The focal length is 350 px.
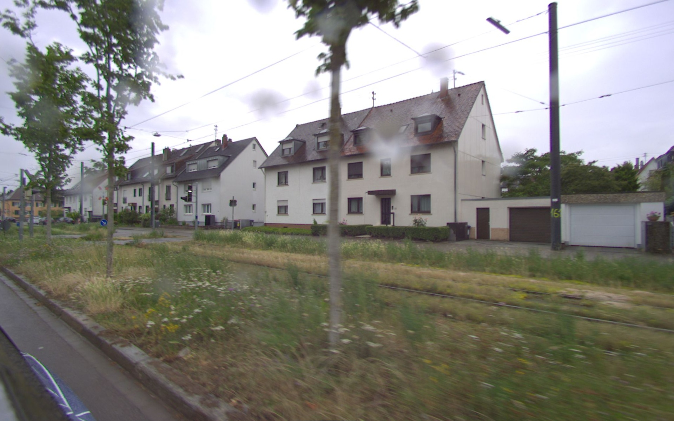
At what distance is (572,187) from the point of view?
73.2 feet

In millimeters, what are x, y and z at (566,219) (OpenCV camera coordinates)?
(11895, 508, 17775)

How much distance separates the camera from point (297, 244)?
52.0 feet

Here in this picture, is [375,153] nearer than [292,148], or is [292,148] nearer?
[375,153]

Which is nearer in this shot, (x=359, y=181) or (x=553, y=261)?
(x=553, y=261)

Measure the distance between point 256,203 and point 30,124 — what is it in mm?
35570

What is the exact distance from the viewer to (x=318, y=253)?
47.4ft

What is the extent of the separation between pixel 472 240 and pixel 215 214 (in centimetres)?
2983

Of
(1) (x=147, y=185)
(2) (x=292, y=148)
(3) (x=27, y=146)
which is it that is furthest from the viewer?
(1) (x=147, y=185)

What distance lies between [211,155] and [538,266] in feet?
150

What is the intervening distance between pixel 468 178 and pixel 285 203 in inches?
666

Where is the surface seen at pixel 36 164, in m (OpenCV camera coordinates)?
(-8.61, -1.27, 10.22)

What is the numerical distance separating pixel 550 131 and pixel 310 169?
19429mm

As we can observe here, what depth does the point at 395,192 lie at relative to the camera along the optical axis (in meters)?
25.7

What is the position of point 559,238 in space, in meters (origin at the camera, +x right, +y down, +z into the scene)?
(10.50, 1.31, 16.14)

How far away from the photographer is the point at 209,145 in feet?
171

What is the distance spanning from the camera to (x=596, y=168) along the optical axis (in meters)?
22.5

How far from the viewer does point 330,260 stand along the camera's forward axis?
12065 millimetres

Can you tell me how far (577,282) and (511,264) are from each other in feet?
6.33

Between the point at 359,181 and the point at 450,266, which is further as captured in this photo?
the point at 359,181

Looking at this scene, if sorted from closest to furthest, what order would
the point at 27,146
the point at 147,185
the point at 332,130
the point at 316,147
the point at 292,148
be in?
the point at 332,130 → the point at 27,146 → the point at 316,147 → the point at 292,148 → the point at 147,185

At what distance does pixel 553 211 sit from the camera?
16.3 meters

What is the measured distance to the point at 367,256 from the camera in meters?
12.5
